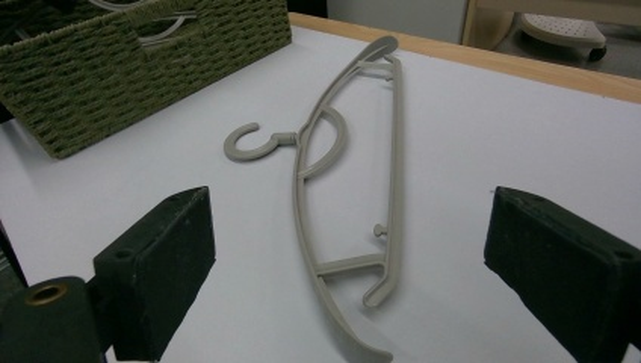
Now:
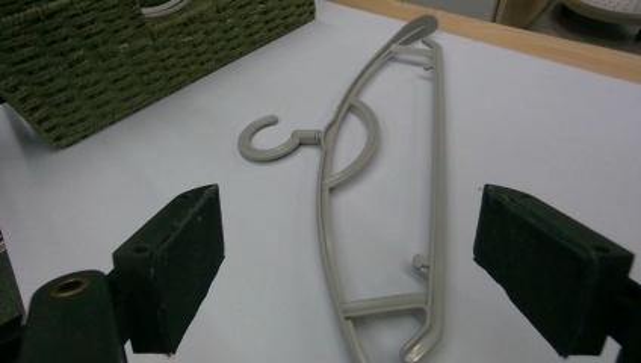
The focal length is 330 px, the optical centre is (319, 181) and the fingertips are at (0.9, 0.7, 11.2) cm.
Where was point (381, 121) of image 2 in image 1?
[349, 124]
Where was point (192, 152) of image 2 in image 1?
[182, 156]
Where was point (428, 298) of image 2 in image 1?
[386, 257]
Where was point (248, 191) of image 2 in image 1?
[233, 185]
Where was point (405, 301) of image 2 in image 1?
[367, 260]
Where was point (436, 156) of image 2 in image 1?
[395, 149]
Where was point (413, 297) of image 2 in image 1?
[373, 256]
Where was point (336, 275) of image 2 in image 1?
[310, 245]
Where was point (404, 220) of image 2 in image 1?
[368, 200]
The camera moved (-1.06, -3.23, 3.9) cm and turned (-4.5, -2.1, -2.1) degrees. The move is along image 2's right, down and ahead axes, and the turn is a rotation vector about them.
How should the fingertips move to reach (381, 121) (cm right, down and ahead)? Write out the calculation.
In image 1: (349, 124)
Lens distortion: small
With the camera's turn undone = (349, 124) rotated by (4.5, 2.1, 2.1) degrees = (364, 98)
Disparity in y = 98 − 121 = -23 px
Pixels from centre = 98 − 181 = -83 px
Depth = (focal length × move down − pixels from centre × move ahead) ÷ disparity = (330 × (-3.23) − (-83) × 3.9) ÷ (-23) = (-1065.9 − (-323.7)) ÷ (-23) = -742.2 ÷ (-23) = 32.3 cm
Right of the camera = (x − centre x) × depth ÷ focal length = (381 − 319) × 32.3 ÷ 330 = 6.1 cm
Down from the camera = (y − centre y) × depth ÷ focal length = (121 − 181) × 32.3 ÷ 330 = -5.9 cm
Offset = (right, down, depth) − fingertips = (6.1, -5.9, 32.3) − (0.9, 0.7, 11.2) = (5.2, -6.6, 21.1) cm
If I closed now, would that point be between the fingertips? no
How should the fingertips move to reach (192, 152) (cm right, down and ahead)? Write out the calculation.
In image 1: (182, 156)
Lens distortion: small
With the camera's turn undone = (182, 156) rotated by (4.5, 2.1, 2.1) degrees = (196, 125)
Disparity in y = 125 − 152 = -27 px
Pixels from centre = 125 − 181 = -56 px
Depth = (focal length × move down − pixels from centre × move ahead) ÷ disparity = (330 × (-3.23) − (-56) × 3.9) ÷ (-27) = (-1065.9 − (-218.4)) ÷ (-27) = -847.5 ÷ (-27) = 31.4 cm
Right of the camera = (x − centre x) × depth ÷ focal length = (192 − 319) × 31.4 ÷ 330 = -12.1 cm
Down from the camera = (y − centre y) × depth ÷ focal length = (152 − 181) × 31.4 ÷ 330 = -2.8 cm
Offset = (right, down, depth) − fingertips = (-12.1, -2.8, 31.4) − (0.9, 0.7, 11.2) = (-13.0, -3.5, 20.2) cm
If I closed now, would that point be between the fingertips? no
